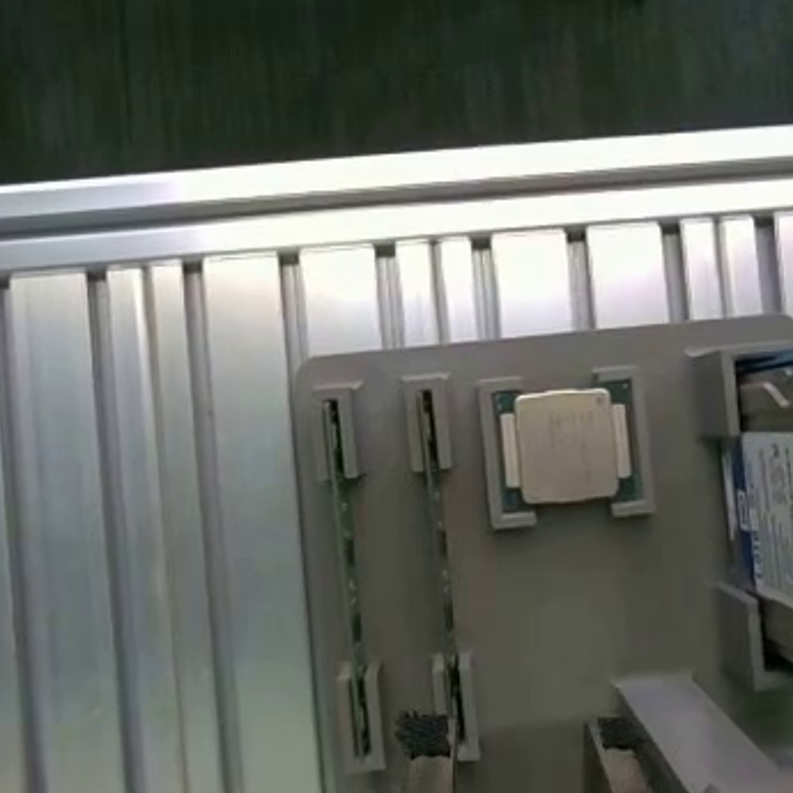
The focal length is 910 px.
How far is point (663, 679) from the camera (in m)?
0.363
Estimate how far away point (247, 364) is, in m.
0.370
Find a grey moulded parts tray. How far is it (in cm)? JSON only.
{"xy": [495, 605], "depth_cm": 36.3}
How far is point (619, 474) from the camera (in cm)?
35.4
